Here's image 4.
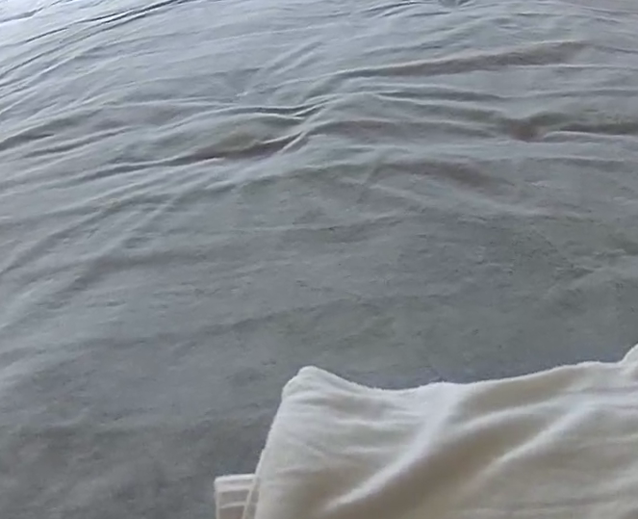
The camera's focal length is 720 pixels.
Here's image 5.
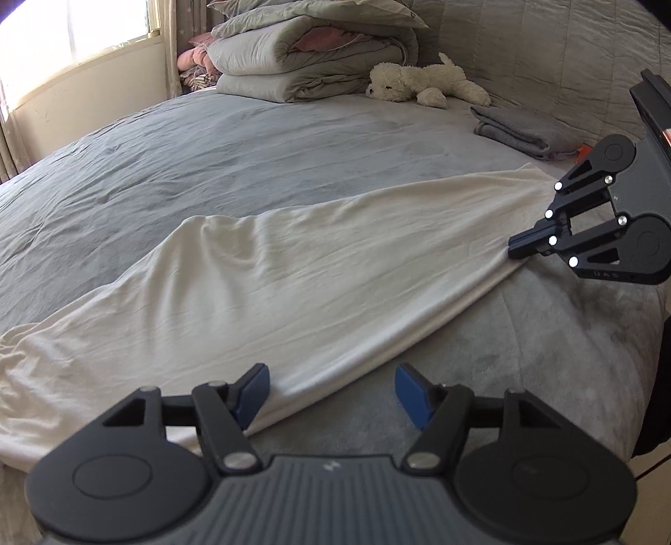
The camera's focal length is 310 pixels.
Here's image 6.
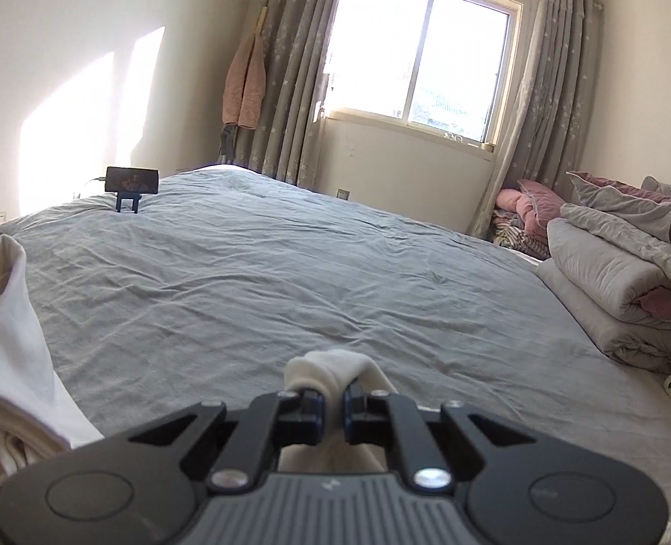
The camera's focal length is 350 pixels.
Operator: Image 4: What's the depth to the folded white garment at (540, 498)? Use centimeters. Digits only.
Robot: 17.6
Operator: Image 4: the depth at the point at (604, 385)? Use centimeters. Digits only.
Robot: 20.8
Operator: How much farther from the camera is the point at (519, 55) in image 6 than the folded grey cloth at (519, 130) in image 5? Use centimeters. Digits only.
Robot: 150.5
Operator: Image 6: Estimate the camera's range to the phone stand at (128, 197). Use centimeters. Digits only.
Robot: 81.3
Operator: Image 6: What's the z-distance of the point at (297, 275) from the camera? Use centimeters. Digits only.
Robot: 65.8
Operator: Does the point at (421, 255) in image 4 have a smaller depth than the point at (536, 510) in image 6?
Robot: No
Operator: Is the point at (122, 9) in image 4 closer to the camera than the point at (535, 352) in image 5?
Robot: No
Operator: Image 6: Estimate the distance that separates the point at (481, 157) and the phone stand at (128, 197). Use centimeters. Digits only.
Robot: 227.6
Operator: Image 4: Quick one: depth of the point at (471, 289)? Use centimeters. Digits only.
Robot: 29.0
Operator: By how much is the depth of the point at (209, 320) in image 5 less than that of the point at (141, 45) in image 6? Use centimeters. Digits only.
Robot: 119.2
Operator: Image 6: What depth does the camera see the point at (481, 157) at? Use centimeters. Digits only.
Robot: 227.8
